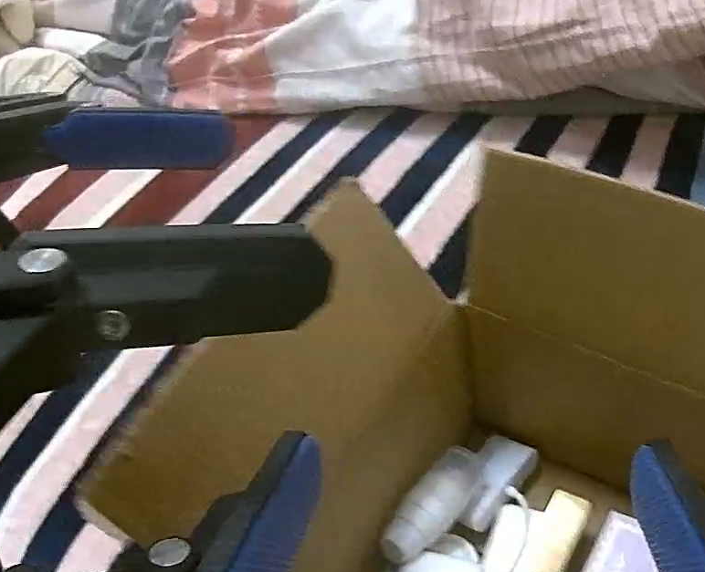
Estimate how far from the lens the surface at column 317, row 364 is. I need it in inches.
7.6 inches
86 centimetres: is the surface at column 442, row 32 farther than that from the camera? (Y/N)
N
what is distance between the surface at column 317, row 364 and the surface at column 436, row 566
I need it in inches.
4.2 inches
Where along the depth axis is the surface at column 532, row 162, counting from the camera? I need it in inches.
7.4 inches
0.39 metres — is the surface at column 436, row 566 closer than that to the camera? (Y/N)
Y
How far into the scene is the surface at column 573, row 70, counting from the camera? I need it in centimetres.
40.3 centimetres
